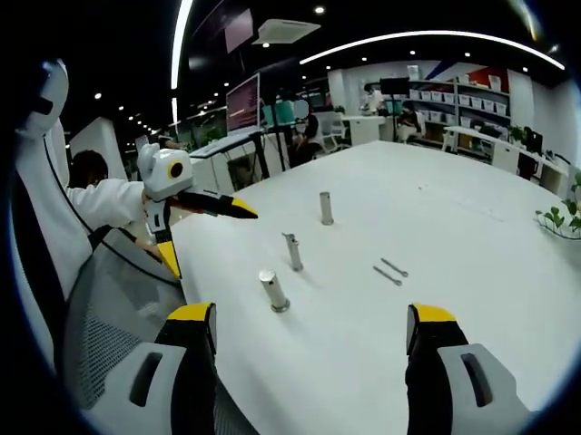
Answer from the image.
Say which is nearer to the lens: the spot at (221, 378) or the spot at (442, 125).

spot at (221, 378)

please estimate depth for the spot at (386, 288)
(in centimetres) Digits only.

23.4

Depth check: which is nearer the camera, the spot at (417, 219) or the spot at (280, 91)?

spot at (417, 219)

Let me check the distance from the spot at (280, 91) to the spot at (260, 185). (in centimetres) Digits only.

154.2

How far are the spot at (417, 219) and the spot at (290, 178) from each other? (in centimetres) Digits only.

44.0

